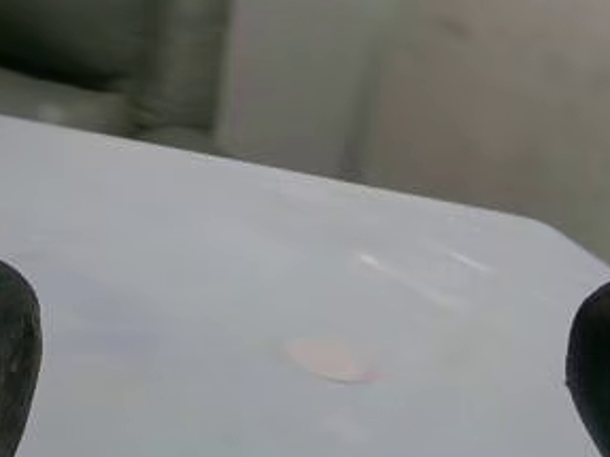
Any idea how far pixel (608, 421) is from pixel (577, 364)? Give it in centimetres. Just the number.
0.9
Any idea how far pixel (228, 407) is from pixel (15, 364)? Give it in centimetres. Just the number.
28.3
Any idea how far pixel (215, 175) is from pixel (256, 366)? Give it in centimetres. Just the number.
34.8
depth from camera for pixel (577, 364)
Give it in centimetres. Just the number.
10.3
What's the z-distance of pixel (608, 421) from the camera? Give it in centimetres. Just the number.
9.6
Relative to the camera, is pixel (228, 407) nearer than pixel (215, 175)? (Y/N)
Y
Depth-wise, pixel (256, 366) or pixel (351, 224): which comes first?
pixel (256, 366)
